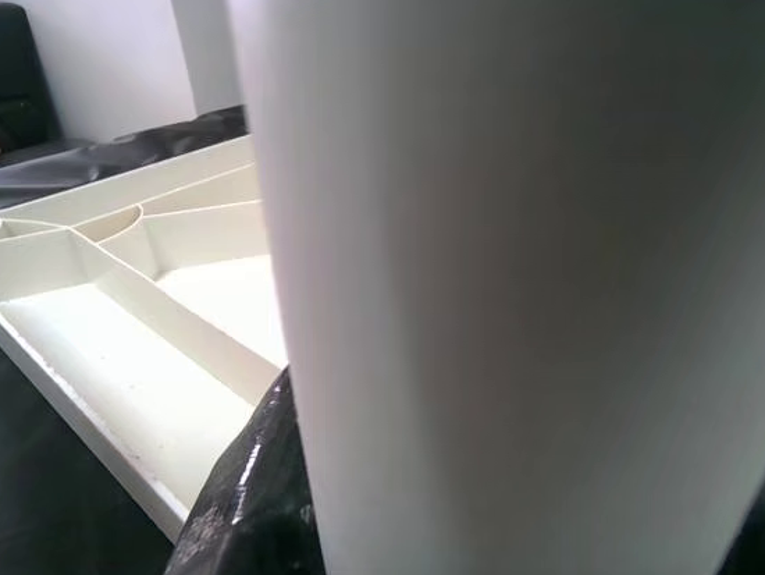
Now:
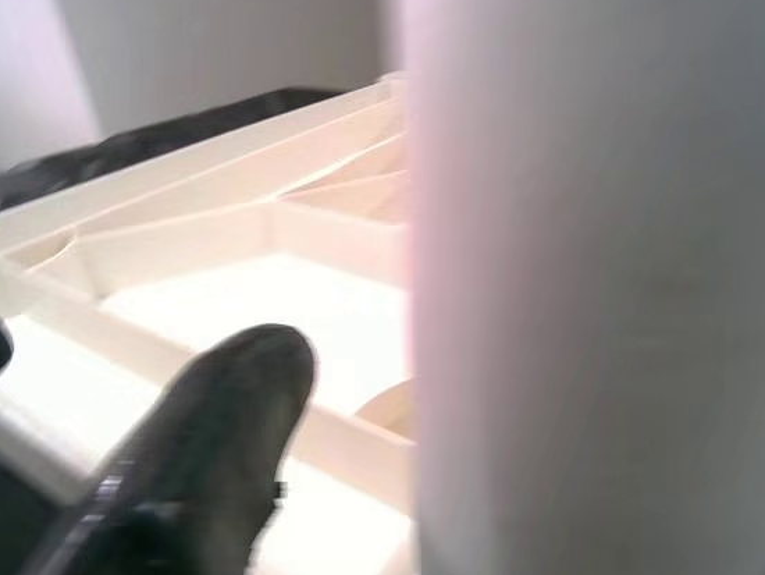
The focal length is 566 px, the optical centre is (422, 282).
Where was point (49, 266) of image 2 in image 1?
[117, 240]
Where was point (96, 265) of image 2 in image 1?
[160, 241]
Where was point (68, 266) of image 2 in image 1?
[135, 241]
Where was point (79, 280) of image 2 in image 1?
[143, 255]
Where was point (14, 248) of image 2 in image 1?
[90, 220]
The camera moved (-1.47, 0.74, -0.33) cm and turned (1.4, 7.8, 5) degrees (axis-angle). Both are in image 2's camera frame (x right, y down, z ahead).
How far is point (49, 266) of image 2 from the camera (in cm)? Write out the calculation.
Match in image 1: (117, 240)
Lens distortion: small
Without the rotation = (117, 240) rotated by (-1.4, -7.8, -5) degrees = (7, 283)
Disparity in x = 7 − 49 = -42 px
Pixels from centre = 7 − 422 = -415 px
Depth = (focal length × move right − pixels from centre × move ahead) / disparity = (566 × (-1.47) − (-415) × (-0.33)) / (-42) = (-832.02 − 136.95) / (-42) = -968.97 / (-42) = 23.1 cm
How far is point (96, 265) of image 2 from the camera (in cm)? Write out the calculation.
Match in image 1: (160, 241)
Lens distortion: small
Without the rotation = (160, 241) rotated by (-1.4, -7.8, -5) degrees = (58, 281)
Disparity in x = 58 − 96 = -38 px
Pixels from centre = 58 − 422 = -364 px
Depth = (focal length × move right − pixels from centre × move ahead) / disparity = (566 × (-1.47) − (-364) × (-0.33)) / (-38) = (-832.02 − 120.12) / (-38) = -952.14 / (-38) = 25.1 cm
